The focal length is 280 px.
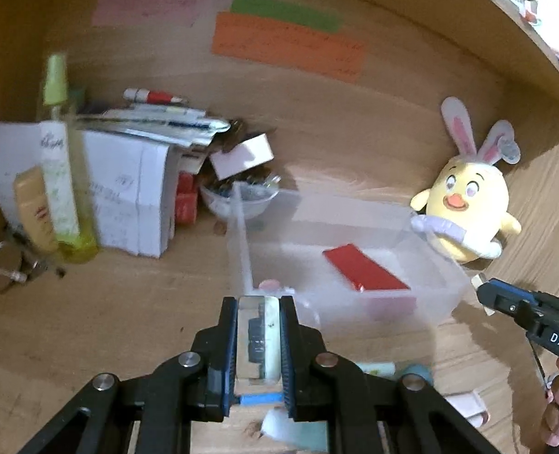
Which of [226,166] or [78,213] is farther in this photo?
[226,166]

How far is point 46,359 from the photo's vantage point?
0.522 feet

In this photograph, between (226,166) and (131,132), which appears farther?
(226,166)

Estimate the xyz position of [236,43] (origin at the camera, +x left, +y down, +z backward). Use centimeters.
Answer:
(5.3, -24.3, -31.5)

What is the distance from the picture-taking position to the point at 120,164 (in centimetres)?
22.9

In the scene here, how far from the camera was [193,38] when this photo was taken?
0.982 ft

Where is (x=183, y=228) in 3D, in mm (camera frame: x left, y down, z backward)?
(123, 1, -350)

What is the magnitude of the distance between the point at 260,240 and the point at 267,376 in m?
0.278

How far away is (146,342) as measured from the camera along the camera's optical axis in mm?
211

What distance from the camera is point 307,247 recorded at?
373mm

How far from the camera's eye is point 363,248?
0.403 metres

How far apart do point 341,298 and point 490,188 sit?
1.136 feet

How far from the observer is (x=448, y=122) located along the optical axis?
0.406 m

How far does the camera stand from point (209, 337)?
0.280 ft

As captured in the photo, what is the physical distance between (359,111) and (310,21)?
0.154m

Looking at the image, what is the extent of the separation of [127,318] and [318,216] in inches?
9.85

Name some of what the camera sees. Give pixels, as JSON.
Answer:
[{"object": "clear bin", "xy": [435, 305]}]

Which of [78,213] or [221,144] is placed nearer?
[78,213]
